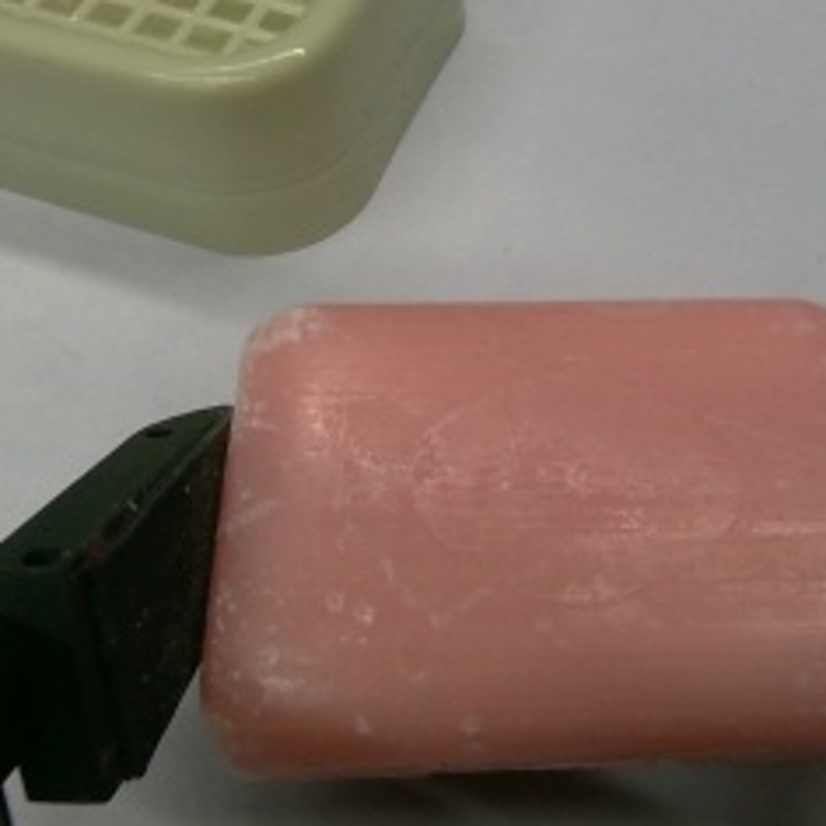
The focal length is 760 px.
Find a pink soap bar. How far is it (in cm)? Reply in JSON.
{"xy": [572, 561], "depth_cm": 6.9}
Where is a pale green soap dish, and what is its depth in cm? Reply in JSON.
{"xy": [197, 117], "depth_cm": 10.7}
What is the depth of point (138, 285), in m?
0.127
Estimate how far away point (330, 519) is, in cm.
7.1
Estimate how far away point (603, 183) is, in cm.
14.1
